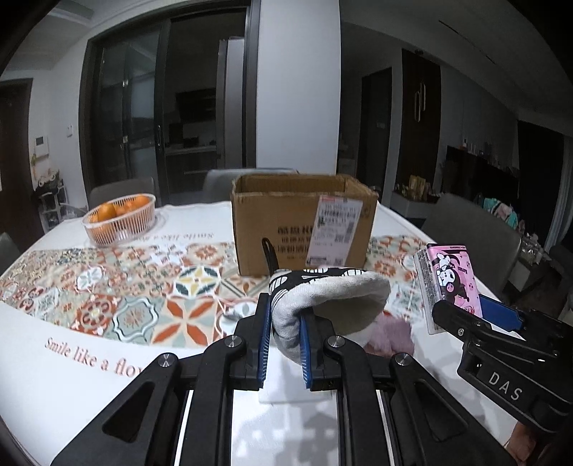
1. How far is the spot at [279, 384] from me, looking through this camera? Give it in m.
0.208
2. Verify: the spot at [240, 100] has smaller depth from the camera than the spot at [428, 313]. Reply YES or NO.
NO.
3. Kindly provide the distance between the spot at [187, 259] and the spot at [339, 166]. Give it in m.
3.458
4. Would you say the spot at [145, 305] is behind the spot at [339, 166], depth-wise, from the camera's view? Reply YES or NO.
NO.
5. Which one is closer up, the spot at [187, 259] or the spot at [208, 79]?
spot at [187, 259]
